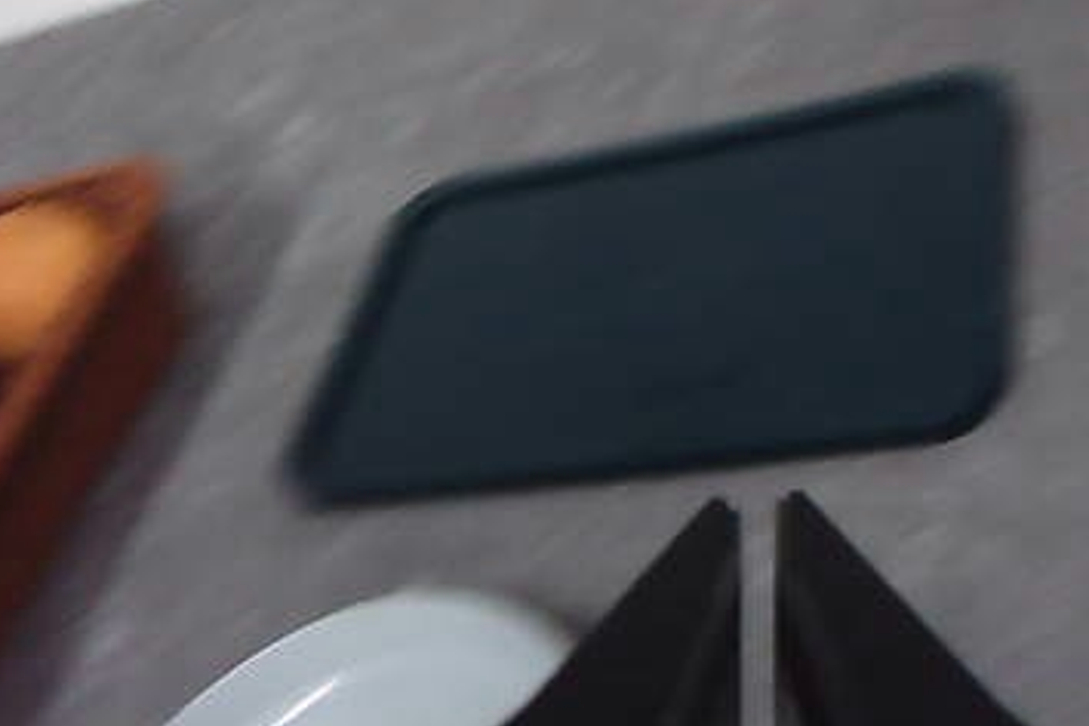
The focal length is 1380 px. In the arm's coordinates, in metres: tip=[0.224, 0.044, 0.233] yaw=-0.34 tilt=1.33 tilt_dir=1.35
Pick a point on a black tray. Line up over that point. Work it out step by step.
Black tray: pixel (681, 290)
Spot straight below the gripper: below the picture
Error right in the picture ~ -0.114 m
Error up in the picture ~ 0.290 m
Picture right, in the arm's axes = (cos(yaw), sin(yaw)) = (cos(-0.34), sin(-0.34)) = (0.943, -0.333)
Picture up, in the arm's axes = (-sin(yaw), cos(yaw)) = (0.333, 0.943)
Move = error right * picture right + error up * picture up = -0.114 * (0.943, -0.333) + 0.290 * (0.333, 0.943) = (-0.011, 0.311) m
Target = tip + move = (0.224, 0.044) + (-0.011, 0.311) = (0.213, 0.355) m
Distance to move = sqrt((-0.011)**2 + 0.311**2) = 0.311 m
Already lined up (within 0.02 m)? 0.311 >= 0.02, so no
